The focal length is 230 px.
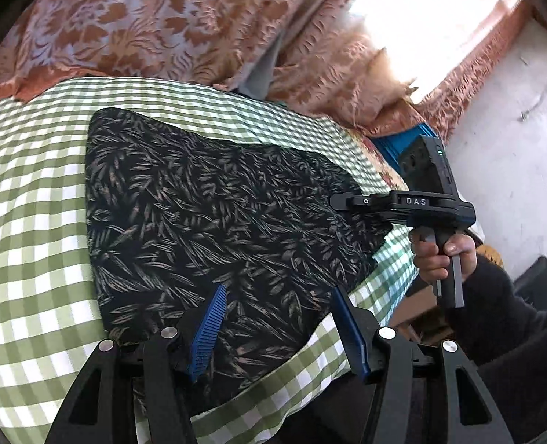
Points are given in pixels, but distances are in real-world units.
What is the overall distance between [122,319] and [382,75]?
887mm

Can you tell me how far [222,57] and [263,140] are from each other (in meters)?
0.234

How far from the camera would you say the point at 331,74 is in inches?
20.62

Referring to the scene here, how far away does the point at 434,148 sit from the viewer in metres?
0.200

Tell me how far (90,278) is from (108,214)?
0.051 meters

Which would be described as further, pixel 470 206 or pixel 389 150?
pixel 389 150

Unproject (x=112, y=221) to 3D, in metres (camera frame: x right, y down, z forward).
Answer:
(-0.121, -0.002, 0.139)

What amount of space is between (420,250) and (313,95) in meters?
0.541

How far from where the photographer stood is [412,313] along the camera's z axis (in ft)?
2.732

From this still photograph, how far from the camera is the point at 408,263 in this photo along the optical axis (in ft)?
1.334

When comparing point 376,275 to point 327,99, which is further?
point 327,99

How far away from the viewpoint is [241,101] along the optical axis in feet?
1.479

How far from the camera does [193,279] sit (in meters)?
0.152

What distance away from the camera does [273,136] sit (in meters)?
0.443

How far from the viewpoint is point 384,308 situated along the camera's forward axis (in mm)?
276

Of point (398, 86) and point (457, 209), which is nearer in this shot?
point (457, 209)

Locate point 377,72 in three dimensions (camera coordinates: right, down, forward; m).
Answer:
(0.349, -0.520, 0.590)

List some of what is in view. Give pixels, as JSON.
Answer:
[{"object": "pants", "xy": [221, 216]}, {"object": "green-and-white checked sheet", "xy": [34, 223]}]
